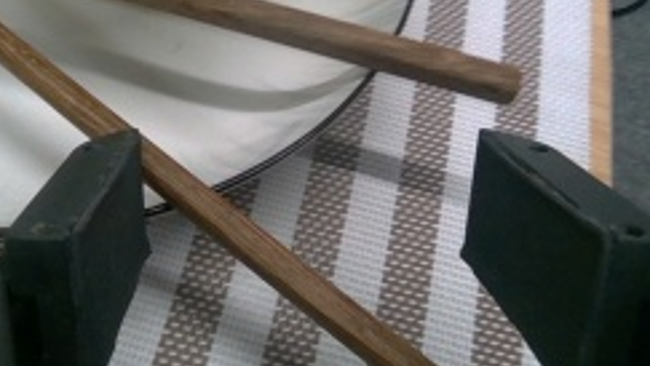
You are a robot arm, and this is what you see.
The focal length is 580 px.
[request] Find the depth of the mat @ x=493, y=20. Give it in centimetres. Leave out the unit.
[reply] 17.7
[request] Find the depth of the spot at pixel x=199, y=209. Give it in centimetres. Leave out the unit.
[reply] 9.2
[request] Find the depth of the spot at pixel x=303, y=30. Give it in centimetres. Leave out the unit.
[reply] 11.9
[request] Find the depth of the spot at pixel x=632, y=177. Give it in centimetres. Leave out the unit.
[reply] 91.2
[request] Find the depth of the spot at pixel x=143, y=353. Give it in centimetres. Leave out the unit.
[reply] 12.5
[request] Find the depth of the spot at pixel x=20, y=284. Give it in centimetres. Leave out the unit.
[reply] 6.4
